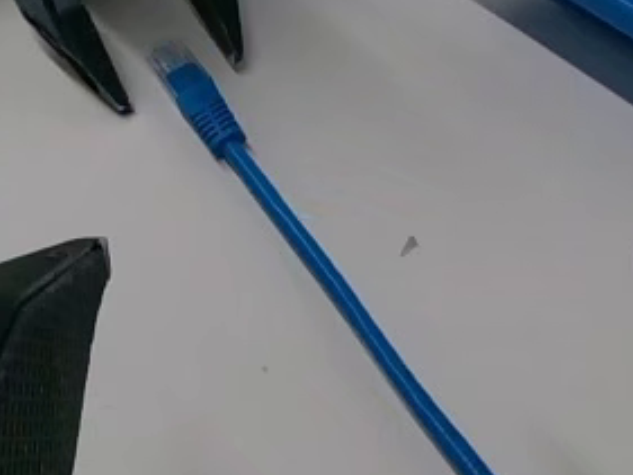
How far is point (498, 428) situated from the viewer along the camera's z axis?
188mm

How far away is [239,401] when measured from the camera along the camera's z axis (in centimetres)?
19.2

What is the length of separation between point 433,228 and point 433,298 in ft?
0.068

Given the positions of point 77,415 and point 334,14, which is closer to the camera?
point 77,415

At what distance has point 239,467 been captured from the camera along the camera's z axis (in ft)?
0.598

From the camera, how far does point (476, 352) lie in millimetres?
200

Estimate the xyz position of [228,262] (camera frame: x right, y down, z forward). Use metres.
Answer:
(-0.021, 0.006, 0.215)

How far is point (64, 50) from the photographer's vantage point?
9.43 inches

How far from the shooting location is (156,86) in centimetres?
25.0

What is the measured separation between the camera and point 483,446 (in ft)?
0.610

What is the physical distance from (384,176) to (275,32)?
0.062 m

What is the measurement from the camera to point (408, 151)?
0.237m

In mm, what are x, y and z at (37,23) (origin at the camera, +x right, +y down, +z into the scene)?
(-77, -59, 239)

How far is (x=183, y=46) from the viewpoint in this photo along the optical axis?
25.8cm

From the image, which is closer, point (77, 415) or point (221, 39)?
point (77, 415)

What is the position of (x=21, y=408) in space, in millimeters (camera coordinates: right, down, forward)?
(-24, 14, 74)

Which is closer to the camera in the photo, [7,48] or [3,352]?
[3,352]

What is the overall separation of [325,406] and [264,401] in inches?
0.51

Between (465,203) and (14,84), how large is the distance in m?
0.131

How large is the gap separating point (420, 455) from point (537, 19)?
0.146 m

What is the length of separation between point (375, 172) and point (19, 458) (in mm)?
168
